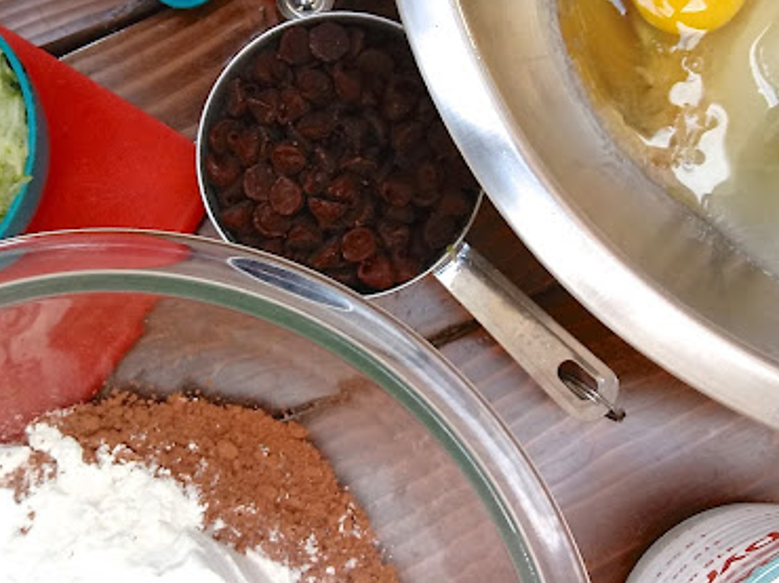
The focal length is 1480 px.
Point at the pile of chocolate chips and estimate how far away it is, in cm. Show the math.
Position in the image: (337, 156)
Edges: (247, 64), (434, 262)
Span in the image = √((434 − 247)² + (262 − 64)²) = 272 px
Physical span ≈ 8.0 cm
Depth = focal length × physical span ÷ span in the image = 1480 × 8.0 ÷ 272 = 43.5 cm
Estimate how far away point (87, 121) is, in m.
0.456
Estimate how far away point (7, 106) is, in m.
0.426
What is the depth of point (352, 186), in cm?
43.4
